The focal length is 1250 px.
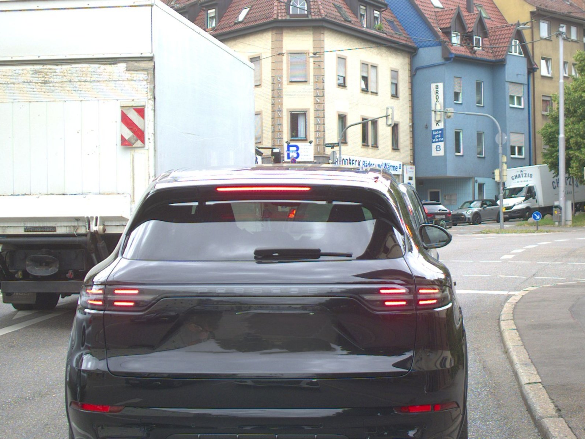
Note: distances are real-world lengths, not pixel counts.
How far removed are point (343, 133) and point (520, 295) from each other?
2069 inches

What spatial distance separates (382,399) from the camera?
5.45m

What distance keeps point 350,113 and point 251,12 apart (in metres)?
8.35

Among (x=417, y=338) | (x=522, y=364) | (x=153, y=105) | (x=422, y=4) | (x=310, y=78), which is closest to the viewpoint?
(x=417, y=338)

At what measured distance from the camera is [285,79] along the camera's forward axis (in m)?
68.9

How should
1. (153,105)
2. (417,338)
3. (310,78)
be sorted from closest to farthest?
(417,338) → (153,105) → (310,78)

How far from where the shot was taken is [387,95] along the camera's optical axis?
74618 mm

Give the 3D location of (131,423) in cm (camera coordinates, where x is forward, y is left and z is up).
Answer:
(567, 73, -92)

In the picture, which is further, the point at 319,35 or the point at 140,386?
the point at 319,35

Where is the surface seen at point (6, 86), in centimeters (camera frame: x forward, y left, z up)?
(1340, 306, 142)

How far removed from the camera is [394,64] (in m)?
75.5

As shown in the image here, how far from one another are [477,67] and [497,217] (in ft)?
41.6

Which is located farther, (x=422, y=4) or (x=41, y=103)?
(x=422, y=4)

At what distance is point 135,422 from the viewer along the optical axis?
18.3ft

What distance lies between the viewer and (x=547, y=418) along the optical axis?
8.04 metres

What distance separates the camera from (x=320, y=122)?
227 ft

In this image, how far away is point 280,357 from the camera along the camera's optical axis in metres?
5.54

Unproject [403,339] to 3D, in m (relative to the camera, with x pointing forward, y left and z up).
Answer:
(5.54, -0.49, -0.53)

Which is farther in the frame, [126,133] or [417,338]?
[126,133]

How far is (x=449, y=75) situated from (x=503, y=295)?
61171mm

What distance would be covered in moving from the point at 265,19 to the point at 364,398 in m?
65.9

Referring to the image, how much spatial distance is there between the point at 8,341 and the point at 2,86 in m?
2.77

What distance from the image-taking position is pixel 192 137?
14230mm
